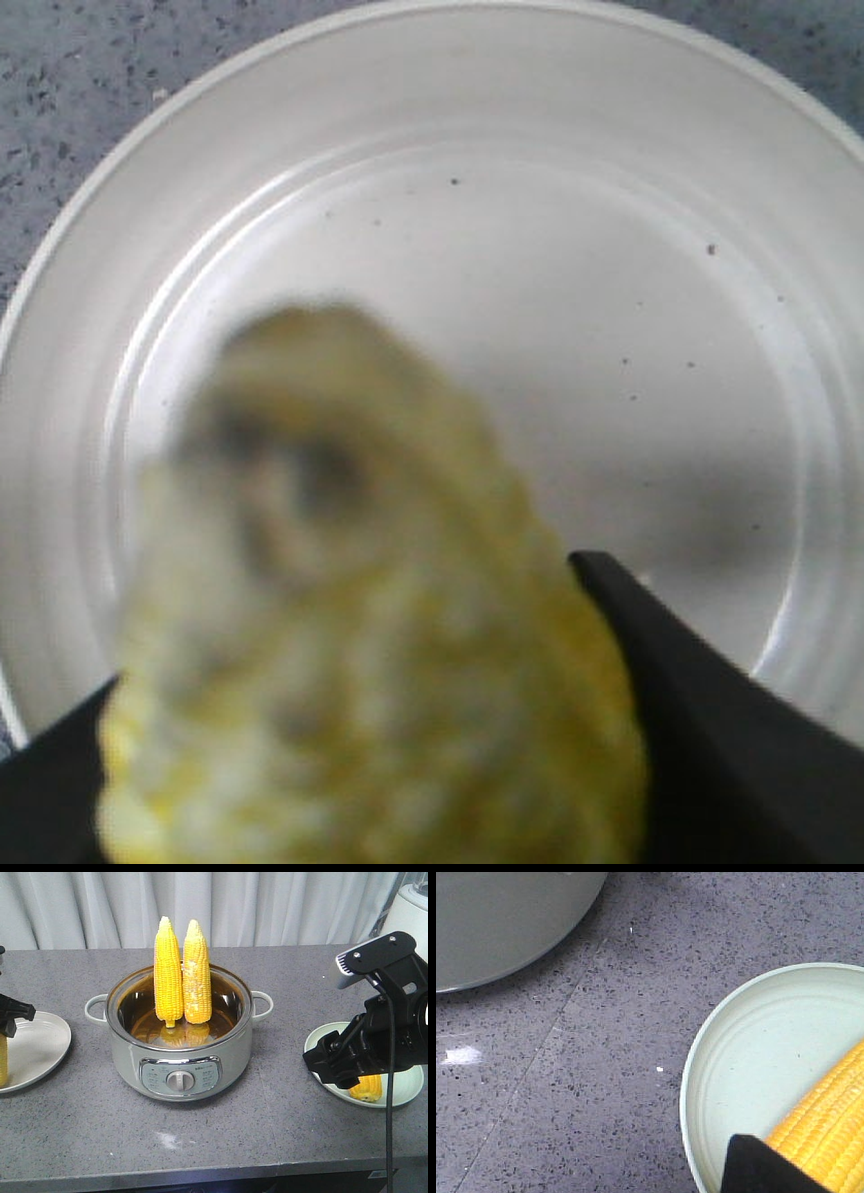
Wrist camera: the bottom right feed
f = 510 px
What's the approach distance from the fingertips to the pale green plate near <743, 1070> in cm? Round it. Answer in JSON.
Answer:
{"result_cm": 19}
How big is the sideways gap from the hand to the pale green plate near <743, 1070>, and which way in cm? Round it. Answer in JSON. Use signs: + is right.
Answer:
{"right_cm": 10}
